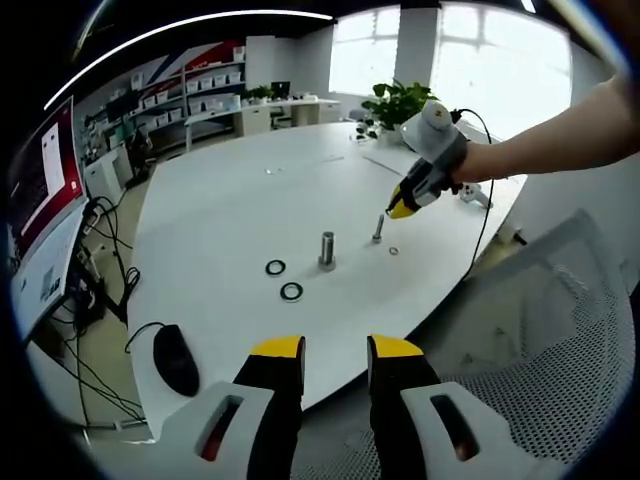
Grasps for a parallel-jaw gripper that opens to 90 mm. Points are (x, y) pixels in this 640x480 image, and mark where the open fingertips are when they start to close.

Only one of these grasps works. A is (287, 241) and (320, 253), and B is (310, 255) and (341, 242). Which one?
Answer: B

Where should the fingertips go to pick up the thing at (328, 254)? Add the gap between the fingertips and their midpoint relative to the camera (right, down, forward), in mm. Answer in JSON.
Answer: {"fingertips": [[316, 254], [338, 244]], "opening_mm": 42, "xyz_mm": [-7, 10, 339]}

